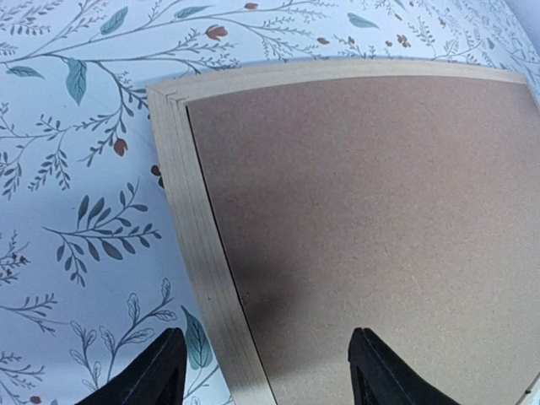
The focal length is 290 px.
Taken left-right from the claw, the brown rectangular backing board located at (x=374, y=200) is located 62 millimetres to the right.
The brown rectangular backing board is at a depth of 162 millimetres.
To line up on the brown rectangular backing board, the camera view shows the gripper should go up.
